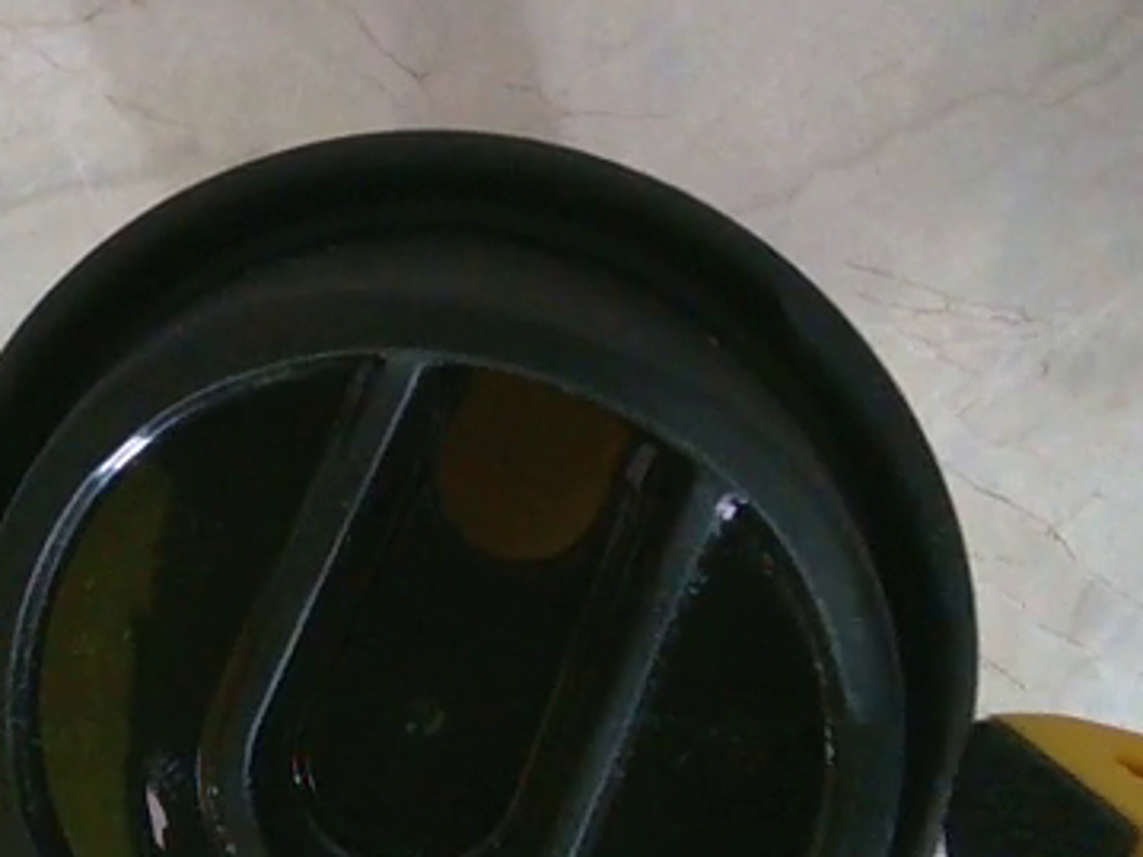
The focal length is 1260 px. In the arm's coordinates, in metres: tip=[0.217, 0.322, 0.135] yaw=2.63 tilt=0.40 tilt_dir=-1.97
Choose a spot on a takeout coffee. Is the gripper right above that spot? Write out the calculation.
Takeout coffee: pixel (450, 667)
Where the gripper would land: (424, 768)
Gap right in the image ≈ 0.002 m
Gap up in the image ≈ 0.008 m
Image right, in the arm's axes = (cos(yaw), sin(yaw)) = (cos(2.63), sin(2.63)) = (-0.872, 0.490)
Image up, in the arm's axes = (-sin(yaw), cos(yaw)) = (-0.490, -0.872)
Move = gap right × image right + gap up × image up = 0.002 × (-0.872, 0.490) + 0.008 × (-0.490, -0.872) = (-0.006, -0.006) m
New position = tip + move = (0.217, 0.322) + (-0.006, -0.006) = (0.211, 0.316) m
Distance to move = √((-0.006)² + (-0.006)²) = 0.008 m
Lined up (within 0.02 m)? 0.008 < 0.02, so yes
